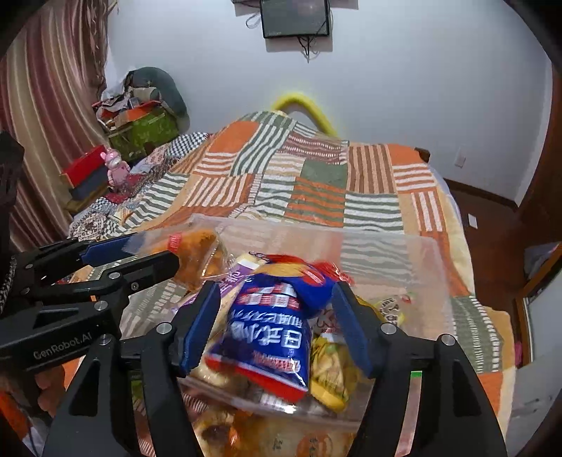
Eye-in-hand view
Q1. The spot at (134, 268) is how far from the camera?
A) 2 cm
B) 4 cm
C) 6 cm
D) 11 cm
A1. D)

Q2. Give me the depth of the spot at (265, 96).
A) 125 cm
B) 19 cm
C) 67 cm
D) 35 cm
A2. A)

Q3. Given the spot at (294, 417) and the spot at (402, 386), return the one closer to the camera.
A) the spot at (294, 417)
B) the spot at (402, 386)
A3. B)

Q4. What's the z-distance of the spot at (377, 225) from the camera?
A) 162 cm
B) 100 cm
C) 38 cm
D) 62 cm
A4. C)

Q5. camera to the spot at (250, 343) distance pls
A) 11 cm
B) 7 cm
C) 17 cm
D) 28 cm
A5. A)

Q6. Depth estimate for the spot at (385, 89), please.
A) 47 cm
B) 99 cm
A6. B)

